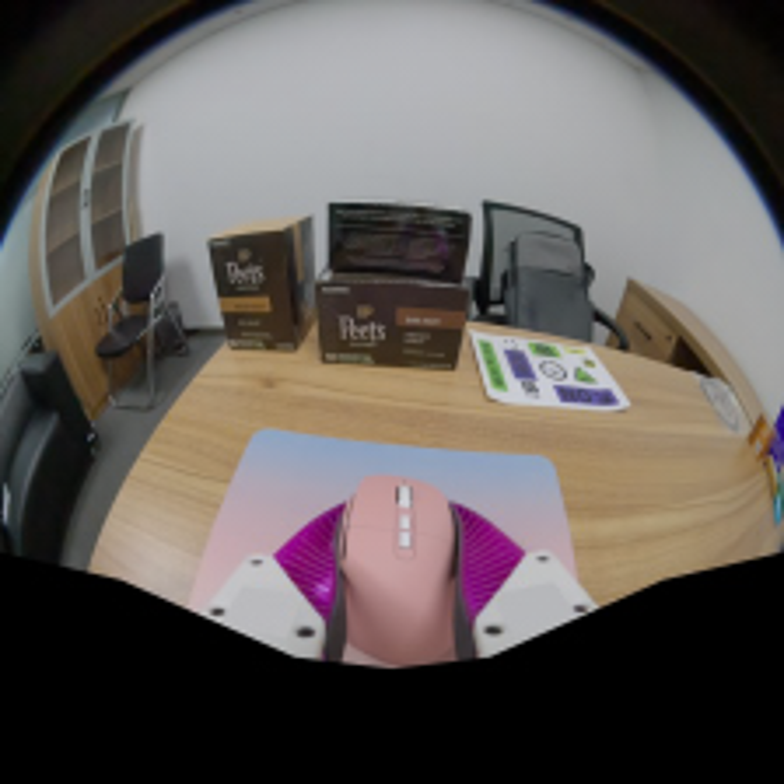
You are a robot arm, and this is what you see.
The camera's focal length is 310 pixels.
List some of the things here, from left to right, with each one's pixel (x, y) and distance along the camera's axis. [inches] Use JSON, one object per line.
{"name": "brown coffee box", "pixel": [264, 278], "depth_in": 11.5}
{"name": "pink blue mouse pad", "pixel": [281, 484], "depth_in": 8.4}
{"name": "brown coffee box", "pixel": [362, 316], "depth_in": 11.7}
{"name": "white sticker sheet", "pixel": [512, 369], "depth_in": 13.5}
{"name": "black mesh office chair", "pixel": [537, 278], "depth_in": 33.9}

